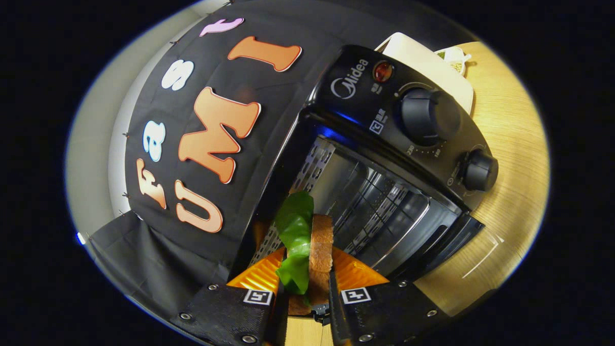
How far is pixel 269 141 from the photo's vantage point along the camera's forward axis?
0.519m

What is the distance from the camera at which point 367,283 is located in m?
0.073

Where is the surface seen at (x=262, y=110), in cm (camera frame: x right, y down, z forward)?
(-14.4, -23.2, 49.2)

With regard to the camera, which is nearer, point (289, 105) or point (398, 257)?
point (398, 257)

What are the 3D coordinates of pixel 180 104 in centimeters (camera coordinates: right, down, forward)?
(-53.1, -34.2, 48.9)

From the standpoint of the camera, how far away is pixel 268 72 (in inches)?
17.84

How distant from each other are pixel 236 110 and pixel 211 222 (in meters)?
0.552

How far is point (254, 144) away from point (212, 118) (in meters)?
0.205

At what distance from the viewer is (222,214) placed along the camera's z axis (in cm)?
61.2

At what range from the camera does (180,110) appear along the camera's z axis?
1.630 feet

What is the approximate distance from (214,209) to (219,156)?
0.264 meters

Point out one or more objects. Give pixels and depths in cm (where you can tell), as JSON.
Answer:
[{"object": "wire rack", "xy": [376, 202]}, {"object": "light wooden table", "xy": [509, 157]}, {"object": "small white dish", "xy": [453, 58]}, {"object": "sandwich", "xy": [321, 249], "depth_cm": 10.3}, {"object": "green lettuce leaf", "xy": [294, 228]}, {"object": "black toaster oven", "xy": [382, 142]}]

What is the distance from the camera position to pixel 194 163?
555 mm

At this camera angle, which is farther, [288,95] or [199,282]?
[199,282]

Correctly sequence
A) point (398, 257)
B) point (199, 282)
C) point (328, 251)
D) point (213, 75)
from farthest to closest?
point (199, 282), point (213, 75), point (398, 257), point (328, 251)

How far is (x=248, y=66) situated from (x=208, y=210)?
672 millimetres

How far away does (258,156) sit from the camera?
0.535 m
